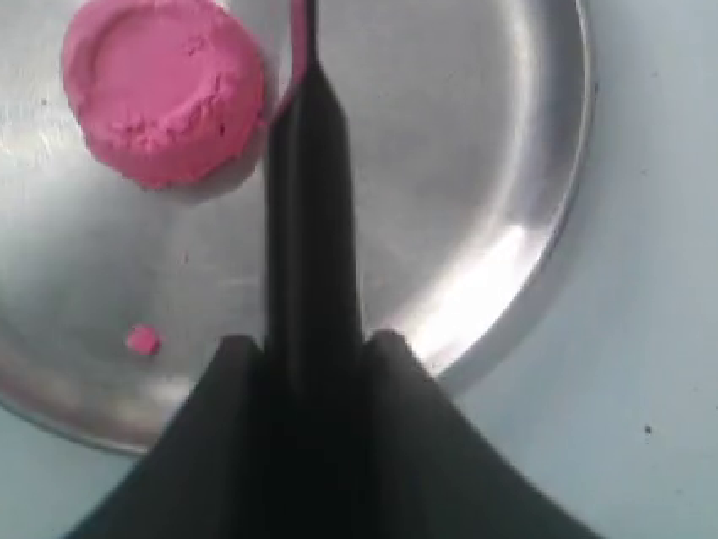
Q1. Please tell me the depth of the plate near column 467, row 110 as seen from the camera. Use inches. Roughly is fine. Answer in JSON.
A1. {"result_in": 12}

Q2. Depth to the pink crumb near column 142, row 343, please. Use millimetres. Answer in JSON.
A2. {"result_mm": 287}

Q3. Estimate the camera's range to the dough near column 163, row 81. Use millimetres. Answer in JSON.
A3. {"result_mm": 276}

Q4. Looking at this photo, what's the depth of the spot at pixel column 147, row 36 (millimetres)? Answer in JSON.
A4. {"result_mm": 278}

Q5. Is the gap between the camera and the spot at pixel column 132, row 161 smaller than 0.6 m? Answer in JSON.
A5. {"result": true}

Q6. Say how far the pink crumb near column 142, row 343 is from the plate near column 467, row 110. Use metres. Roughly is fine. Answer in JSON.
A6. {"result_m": 0.14}

